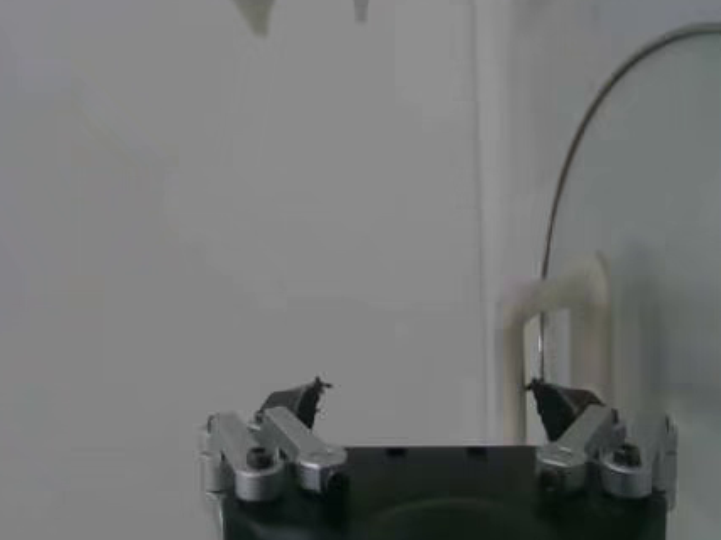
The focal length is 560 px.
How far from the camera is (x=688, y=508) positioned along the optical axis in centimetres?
21.8

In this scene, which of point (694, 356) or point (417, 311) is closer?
point (694, 356)

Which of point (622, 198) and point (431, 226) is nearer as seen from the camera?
point (622, 198)

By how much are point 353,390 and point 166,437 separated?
7.79 inches

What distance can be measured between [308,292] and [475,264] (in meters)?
0.178

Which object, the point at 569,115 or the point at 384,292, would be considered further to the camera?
the point at 384,292

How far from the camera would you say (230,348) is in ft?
1.931

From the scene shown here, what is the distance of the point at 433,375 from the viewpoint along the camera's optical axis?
0.597 metres

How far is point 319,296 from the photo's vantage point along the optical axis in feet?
1.947

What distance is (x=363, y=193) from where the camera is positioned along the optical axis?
1.950ft

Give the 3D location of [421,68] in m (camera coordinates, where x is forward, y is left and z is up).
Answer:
(0.600, -0.067, 0.220)

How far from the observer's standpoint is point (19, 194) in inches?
22.53

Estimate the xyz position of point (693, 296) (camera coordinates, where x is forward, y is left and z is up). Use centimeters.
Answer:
(21.1, -13.2, -1.0)

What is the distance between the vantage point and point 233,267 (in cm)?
58.7

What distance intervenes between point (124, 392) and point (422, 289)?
1.068ft

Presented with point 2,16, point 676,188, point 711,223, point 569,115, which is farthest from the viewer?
point 2,16

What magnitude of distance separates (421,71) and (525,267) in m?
0.290

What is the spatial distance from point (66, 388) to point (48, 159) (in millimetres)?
231

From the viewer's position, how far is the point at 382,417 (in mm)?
597

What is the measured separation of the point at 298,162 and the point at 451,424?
32.6 centimetres

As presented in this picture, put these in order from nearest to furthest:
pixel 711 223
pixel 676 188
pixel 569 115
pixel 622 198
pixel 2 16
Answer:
pixel 711 223, pixel 676 188, pixel 622 198, pixel 569 115, pixel 2 16

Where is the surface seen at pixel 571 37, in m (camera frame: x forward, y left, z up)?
(0.316, -0.124, 0.136)

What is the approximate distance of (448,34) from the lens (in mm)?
598
